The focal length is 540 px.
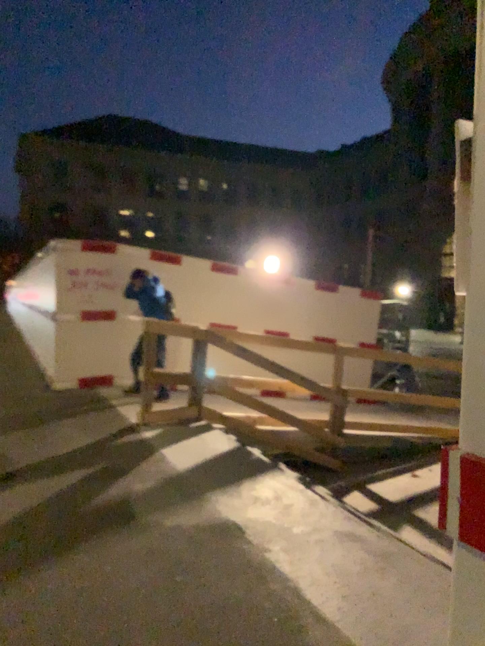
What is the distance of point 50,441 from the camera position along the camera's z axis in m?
4.67

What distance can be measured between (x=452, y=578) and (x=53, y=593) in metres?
2.13

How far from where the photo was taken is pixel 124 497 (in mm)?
3553

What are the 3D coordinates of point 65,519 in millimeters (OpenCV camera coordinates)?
(-1041, 1208, 3217)

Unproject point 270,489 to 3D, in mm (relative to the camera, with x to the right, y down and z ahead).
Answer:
(193, 1167, 3650)

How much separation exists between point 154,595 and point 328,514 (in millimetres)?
1247

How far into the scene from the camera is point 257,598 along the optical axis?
7.88 feet

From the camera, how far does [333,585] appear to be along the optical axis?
2510 millimetres

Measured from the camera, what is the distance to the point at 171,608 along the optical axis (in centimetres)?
233

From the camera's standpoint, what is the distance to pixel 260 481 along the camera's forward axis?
380cm

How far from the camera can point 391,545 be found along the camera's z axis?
9.49 feet

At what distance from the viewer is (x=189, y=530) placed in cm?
308

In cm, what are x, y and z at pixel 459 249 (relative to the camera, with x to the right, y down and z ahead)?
(37, -11, 93)

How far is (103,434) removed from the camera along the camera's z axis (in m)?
4.93
